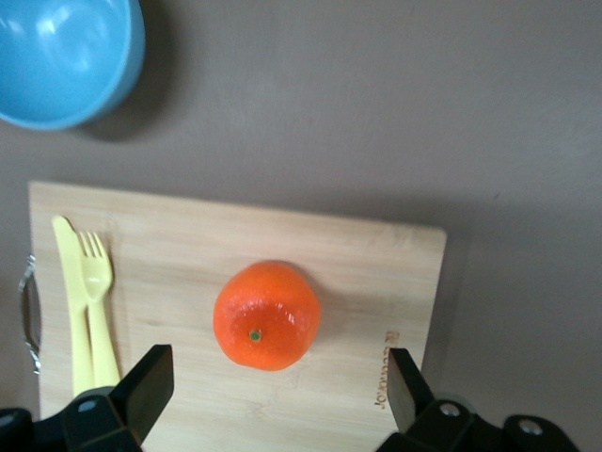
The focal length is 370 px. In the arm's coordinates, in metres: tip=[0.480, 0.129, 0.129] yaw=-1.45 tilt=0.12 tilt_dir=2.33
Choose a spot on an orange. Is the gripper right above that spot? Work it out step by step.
Orange: pixel (266, 313)
Spot straight below the gripper: (299, 303)
Offset right in the image: about -0.021 m
Offset up in the image: about -0.004 m
Image right, in the arm's axes = (cos(yaw), sin(yaw)) = (cos(-1.45), sin(-1.45)) = (0.121, -0.993)
Image up, in the arm's axes = (-sin(yaw), cos(yaw)) = (0.993, 0.121)
Move = offset right * image right + offset up * image up = -0.021 * (0.121, -0.993) + (-0.004) * (0.993, 0.121) = (-0.007, 0.020) m
Goal = tip + move = (0.480, 0.129) + (-0.007, 0.020) = (0.473, 0.149) m
Distance to move = sqrt((-0.007)^2 + 0.020^2) = 0.021 m
Lined up (within 0.02 m)? 0.021 >= 0.02, so no
